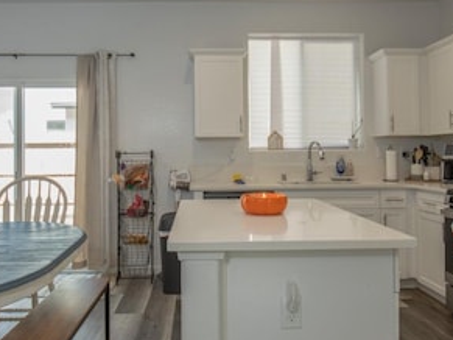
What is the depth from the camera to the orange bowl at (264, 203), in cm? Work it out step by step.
Edge pixels: (240, 202), (287, 202)
Physical size parallel to the image plane ≈ 23.2 cm
Apparent size = 287 - 240 = 47 px
Focal length ≈ 410 px
Distance = focal length * physical size / apparent size = 410 * 23.2 / 47 = 202.4 cm
